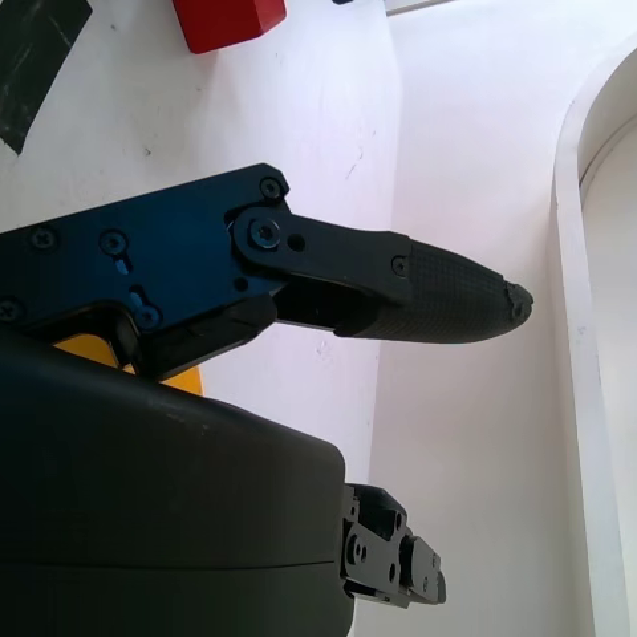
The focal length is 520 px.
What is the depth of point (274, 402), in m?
0.386
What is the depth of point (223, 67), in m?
0.331
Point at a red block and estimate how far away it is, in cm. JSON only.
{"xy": [215, 25], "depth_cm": 28.1}
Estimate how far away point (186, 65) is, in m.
0.292
